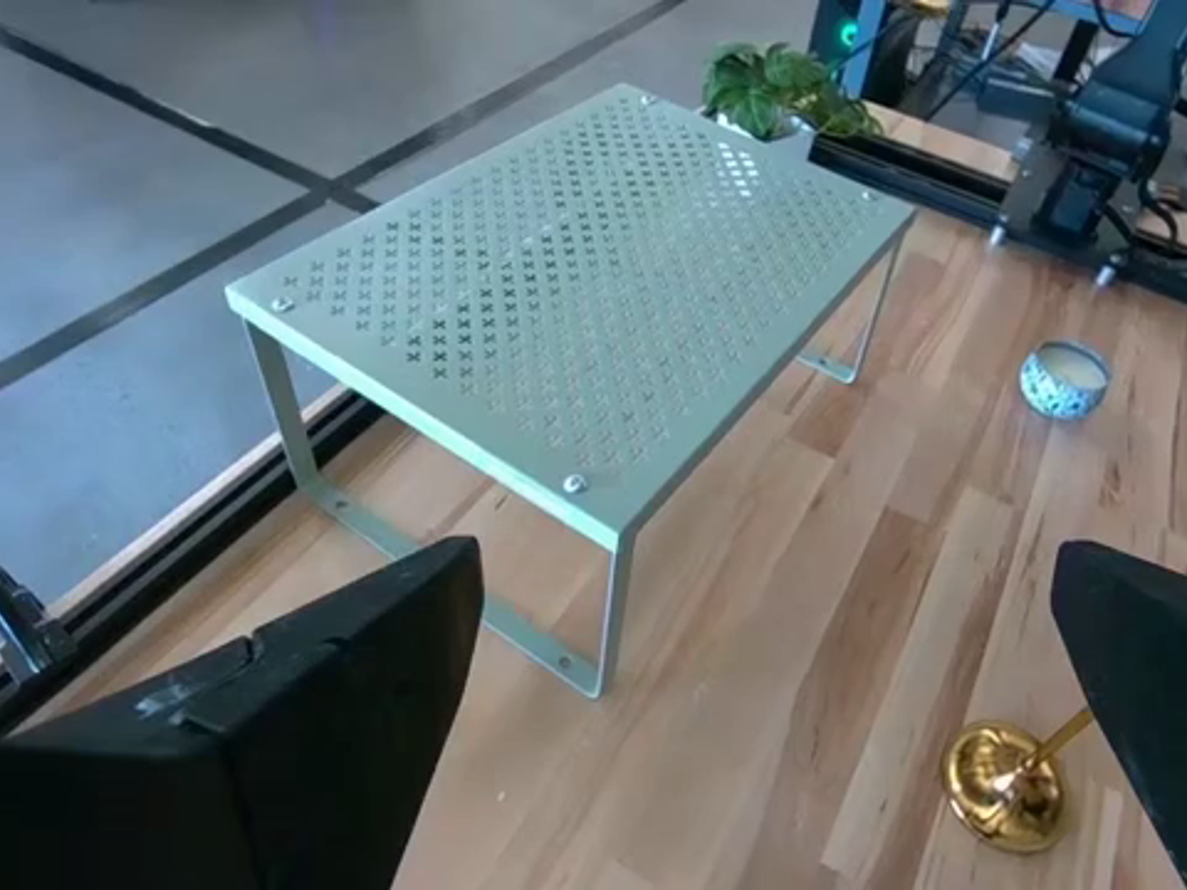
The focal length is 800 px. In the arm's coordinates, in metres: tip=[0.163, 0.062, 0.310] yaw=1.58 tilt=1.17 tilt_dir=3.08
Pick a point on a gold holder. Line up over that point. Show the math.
Gold holder: pixel (1002, 777)
Spot straight below the gripper: below the image
Offset right in the image ≈ 0.194 m
Offset up in the image ≈ 0.118 m
Image right, in the arm's axes = (cos(yaw), sin(yaw)) = (cos(1.58), sin(1.58)) = (-0.009, 1.000)
Image up, in the arm's axes = (-sin(yaw), cos(yaw)) = (-1.000, -0.009)
Move = offset right · image right + offset up · image up = 0.194 · (-0.009, 1.000) + 0.118 · (-1.000, -0.009) = (-0.120, 0.193) m
New position = tip + move = (0.163, 0.062) + (-0.120, 0.193) = (0.043, 0.255) m
Length of the move = √((-0.120)² + 0.193²) = 0.227 m
Lined up already (within 0.02 m)? 0.227 ≥ 0.02, so no
